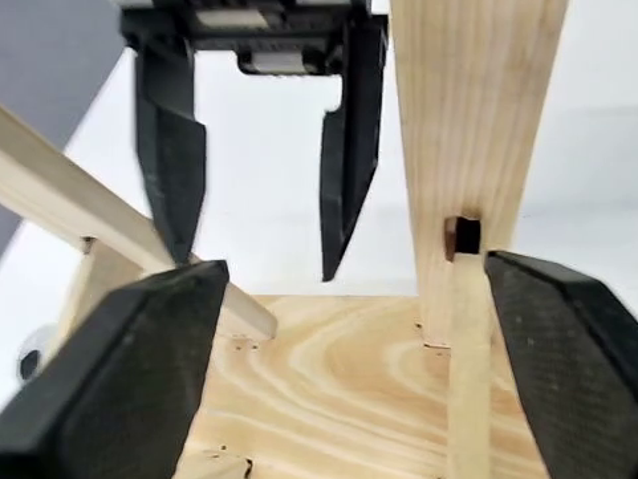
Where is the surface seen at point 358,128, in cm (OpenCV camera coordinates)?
(1.2, -3.4, 12.4)

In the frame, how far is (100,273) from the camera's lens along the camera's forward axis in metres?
0.178

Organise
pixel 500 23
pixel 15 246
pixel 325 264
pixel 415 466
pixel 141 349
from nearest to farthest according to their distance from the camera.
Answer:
pixel 141 349 < pixel 500 23 < pixel 325 264 < pixel 415 466 < pixel 15 246

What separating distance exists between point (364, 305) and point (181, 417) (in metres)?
0.212

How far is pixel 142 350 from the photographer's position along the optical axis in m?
0.063

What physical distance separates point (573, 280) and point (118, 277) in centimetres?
17.9

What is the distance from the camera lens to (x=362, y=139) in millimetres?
124

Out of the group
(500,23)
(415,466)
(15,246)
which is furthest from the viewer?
(15,246)

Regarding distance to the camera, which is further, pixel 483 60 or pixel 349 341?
pixel 349 341

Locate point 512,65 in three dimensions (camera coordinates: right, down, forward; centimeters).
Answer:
(4.4, -4.0, 9.1)

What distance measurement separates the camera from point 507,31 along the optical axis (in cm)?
8.6

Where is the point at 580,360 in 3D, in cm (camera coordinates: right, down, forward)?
(4.0, 1.9, 6.0)

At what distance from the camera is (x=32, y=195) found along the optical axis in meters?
0.153

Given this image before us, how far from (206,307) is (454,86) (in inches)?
3.11

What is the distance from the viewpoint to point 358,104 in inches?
4.92

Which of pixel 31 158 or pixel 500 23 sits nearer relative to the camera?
pixel 500 23

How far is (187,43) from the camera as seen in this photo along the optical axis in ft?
0.492

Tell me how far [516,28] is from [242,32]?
3.72 inches

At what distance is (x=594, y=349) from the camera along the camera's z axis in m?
0.057

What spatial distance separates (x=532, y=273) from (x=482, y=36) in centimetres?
5.3

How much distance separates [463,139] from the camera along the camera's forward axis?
0.368 feet

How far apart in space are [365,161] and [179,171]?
74mm
